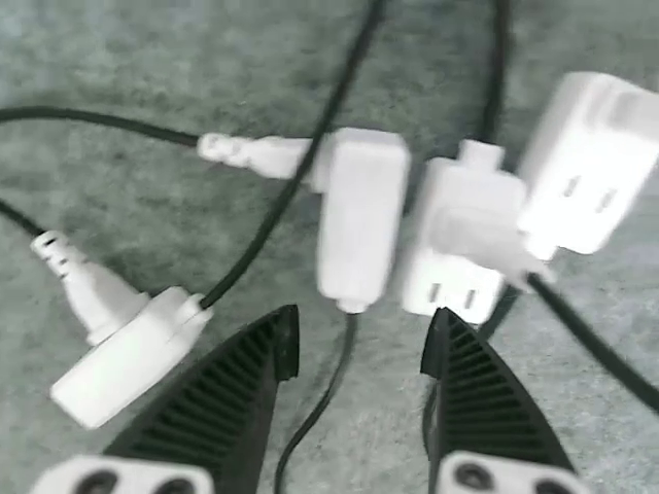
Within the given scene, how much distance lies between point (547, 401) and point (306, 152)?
145mm

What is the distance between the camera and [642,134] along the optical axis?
0.392 feet

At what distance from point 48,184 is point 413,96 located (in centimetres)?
12.4

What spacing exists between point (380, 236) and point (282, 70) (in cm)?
6.1

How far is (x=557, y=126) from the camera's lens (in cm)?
13.6

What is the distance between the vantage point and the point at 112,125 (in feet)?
0.465

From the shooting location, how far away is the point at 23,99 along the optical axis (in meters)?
0.146

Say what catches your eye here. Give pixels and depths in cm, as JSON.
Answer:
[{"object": "loose plug", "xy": [129, 356], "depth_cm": 14.8}]

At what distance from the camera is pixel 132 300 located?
0.159m

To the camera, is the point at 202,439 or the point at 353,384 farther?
the point at 353,384

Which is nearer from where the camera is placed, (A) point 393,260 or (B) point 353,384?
(A) point 393,260

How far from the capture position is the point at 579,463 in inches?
8.02

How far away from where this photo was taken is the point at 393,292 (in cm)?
17.4

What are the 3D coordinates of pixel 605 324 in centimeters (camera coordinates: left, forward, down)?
(-10.2, 17.9, 3.0)

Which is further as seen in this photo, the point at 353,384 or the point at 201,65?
the point at 353,384

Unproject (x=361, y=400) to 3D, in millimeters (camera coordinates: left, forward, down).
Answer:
(-9, 192, 63)

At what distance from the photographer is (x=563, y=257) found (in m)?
0.169

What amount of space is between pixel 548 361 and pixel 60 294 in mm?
188
